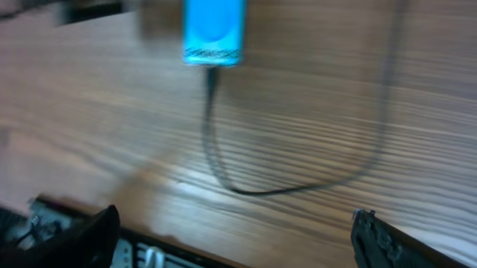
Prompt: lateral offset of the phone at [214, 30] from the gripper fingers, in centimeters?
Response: 2.6 left

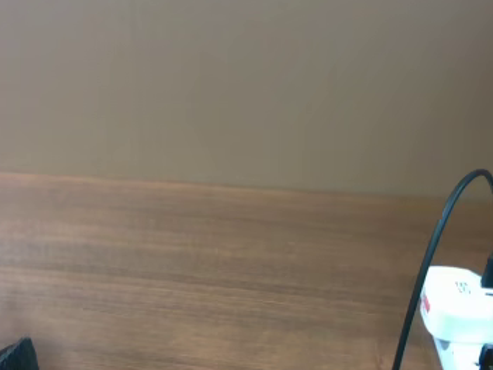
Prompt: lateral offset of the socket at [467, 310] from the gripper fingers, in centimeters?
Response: 15.1 right

